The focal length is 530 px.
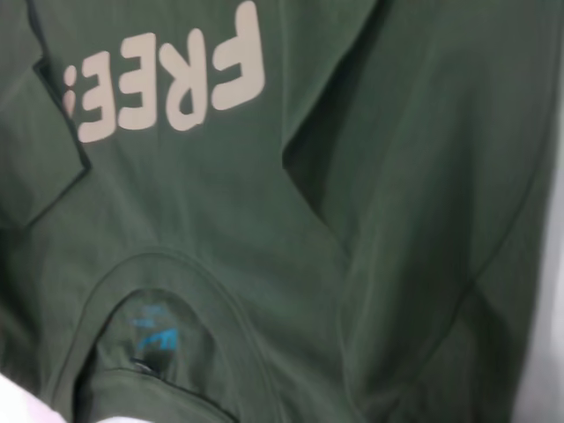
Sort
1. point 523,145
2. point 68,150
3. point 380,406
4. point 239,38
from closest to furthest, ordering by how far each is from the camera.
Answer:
point 523,145 → point 380,406 → point 239,38 → point 68,150

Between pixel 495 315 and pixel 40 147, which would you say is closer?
pixel 495 315

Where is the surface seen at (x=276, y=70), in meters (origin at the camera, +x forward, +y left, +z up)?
(0.247, 0.005, 0.066)

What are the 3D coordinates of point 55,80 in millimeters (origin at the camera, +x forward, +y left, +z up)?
(365, 156, 90)

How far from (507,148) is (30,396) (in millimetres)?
366

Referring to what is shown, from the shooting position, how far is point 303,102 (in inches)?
8.73

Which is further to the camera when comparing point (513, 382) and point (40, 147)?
point (40, 147)

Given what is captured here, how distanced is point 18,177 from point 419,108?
1.040ft

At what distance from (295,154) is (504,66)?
87 millimetres

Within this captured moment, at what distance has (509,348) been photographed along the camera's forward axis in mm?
184

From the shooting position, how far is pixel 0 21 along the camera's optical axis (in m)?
0.413

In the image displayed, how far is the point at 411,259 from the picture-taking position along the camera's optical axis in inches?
7.40

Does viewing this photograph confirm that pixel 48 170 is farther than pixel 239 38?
Yes

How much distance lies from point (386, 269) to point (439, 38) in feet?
0.277

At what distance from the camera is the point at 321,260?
0.229 meters

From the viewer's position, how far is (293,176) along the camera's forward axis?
0.229 meters

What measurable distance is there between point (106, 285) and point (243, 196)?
12.6cm

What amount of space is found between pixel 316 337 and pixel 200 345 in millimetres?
75

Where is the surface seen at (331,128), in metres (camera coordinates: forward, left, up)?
(0.223, -0.019, 0.036)

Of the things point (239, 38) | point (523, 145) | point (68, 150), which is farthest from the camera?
point (68, 150)

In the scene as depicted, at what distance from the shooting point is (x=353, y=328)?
20.8 centimetres

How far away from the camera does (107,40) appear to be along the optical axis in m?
0.329

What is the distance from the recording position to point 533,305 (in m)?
0.180
